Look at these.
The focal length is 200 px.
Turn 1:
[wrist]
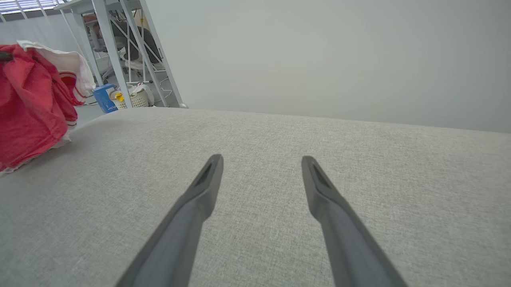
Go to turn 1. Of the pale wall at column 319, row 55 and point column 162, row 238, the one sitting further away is the pale wall at column 319, row 55.
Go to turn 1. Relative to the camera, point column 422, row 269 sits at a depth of 5 inches.
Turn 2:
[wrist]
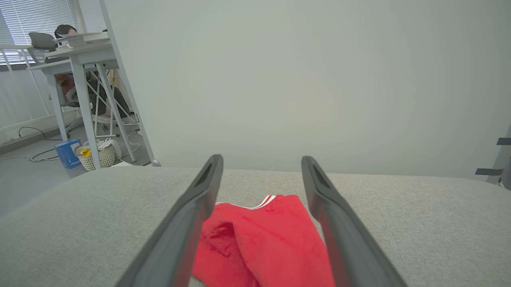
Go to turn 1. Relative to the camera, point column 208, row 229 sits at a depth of 6 inches.
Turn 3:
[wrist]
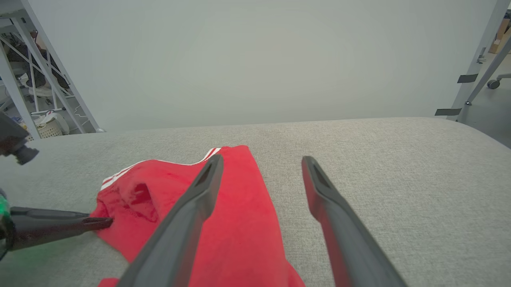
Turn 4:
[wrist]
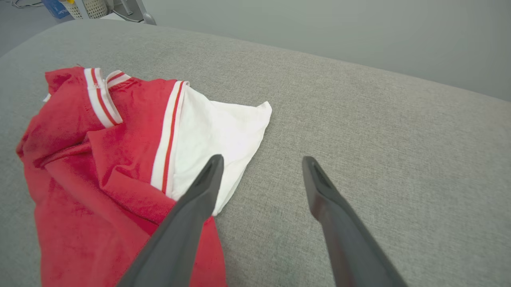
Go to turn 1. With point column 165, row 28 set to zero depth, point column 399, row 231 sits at -17 inches.
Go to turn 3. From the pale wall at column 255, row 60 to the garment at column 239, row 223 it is 17 inches.
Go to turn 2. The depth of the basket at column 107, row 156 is 49 inches.
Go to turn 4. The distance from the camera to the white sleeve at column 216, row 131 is 8 inches.
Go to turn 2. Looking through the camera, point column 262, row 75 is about 22 inches away.
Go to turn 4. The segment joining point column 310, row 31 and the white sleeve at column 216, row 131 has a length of 15 inches.
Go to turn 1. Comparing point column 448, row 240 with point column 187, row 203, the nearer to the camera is point column 187, row 203.
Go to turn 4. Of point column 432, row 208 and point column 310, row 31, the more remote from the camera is point column 310, row 31.
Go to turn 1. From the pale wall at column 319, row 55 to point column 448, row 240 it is 16 inches.
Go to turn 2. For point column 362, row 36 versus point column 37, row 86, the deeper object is point column 37, row 86.
